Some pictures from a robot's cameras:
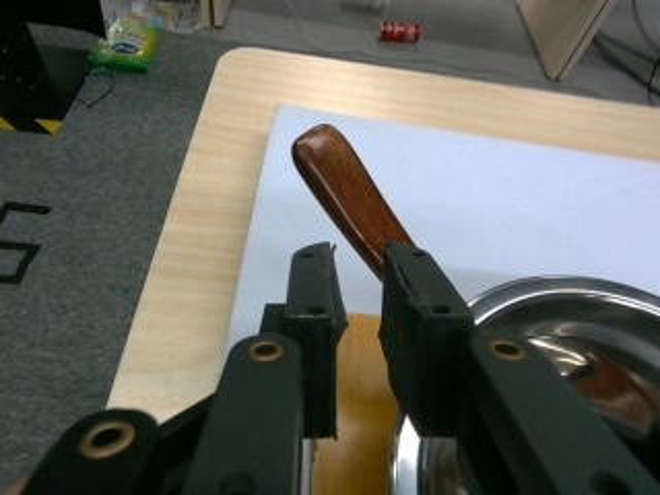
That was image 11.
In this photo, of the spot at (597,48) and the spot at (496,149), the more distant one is the spot at (597,48).
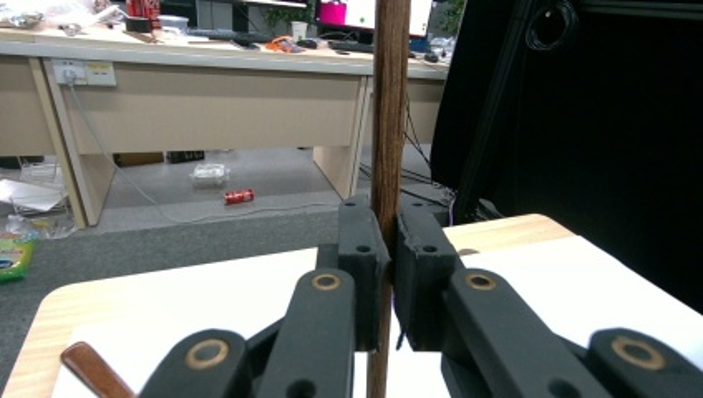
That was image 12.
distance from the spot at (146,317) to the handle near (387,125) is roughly 371 mm
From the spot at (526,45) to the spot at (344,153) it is 971 mm.
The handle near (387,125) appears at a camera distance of 93 mm.
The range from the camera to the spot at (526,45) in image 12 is 1351 mm.
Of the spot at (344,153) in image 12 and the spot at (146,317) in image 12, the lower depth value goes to the spot at (146,317) in image 12.
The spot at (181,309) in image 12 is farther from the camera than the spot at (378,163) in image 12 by 281 mm.
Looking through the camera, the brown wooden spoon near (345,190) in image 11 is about 94 mm away.
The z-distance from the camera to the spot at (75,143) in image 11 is 1086 mm.
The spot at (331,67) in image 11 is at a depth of 322 mm.
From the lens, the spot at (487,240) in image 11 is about 218 mm away.
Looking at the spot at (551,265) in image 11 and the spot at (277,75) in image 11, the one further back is the spot at (277,75) in image 11.
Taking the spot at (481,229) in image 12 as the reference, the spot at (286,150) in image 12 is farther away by 1881 mm.
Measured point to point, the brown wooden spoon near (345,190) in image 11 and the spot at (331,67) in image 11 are 257 mm apart.
